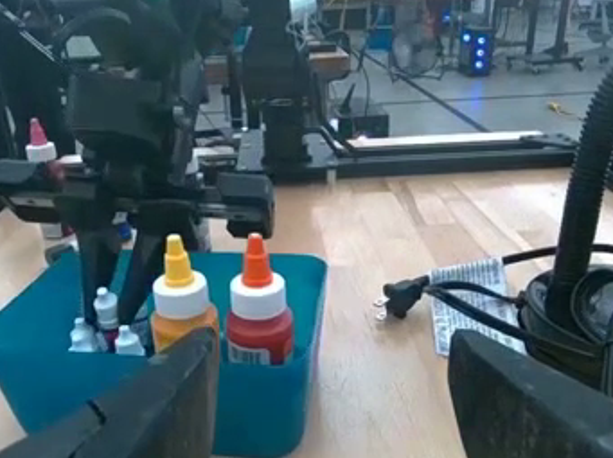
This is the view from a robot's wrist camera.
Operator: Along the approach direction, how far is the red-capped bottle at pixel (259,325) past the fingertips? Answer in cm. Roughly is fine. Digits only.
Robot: 15
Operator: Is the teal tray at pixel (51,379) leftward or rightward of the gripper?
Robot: left
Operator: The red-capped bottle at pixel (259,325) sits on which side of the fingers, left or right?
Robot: left
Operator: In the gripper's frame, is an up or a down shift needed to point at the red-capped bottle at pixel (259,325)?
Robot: down
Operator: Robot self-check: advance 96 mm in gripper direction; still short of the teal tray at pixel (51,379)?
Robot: yep
